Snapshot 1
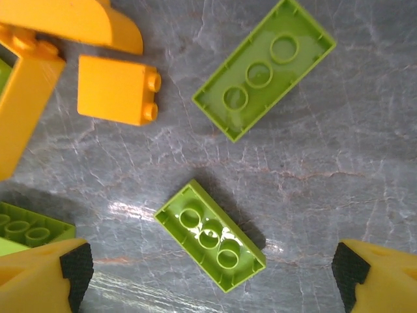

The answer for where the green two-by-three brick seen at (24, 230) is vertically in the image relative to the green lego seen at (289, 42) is down.
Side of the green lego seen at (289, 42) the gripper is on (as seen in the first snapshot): left
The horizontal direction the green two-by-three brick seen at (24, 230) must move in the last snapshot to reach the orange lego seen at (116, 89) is right.
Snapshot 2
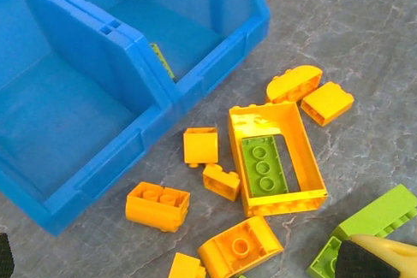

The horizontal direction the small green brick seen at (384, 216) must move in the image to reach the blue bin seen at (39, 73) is left.
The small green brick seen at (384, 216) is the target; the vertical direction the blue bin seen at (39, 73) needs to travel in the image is down.
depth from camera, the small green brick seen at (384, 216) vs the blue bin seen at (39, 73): closer
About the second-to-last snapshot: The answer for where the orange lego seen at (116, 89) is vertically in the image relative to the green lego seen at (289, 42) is down.
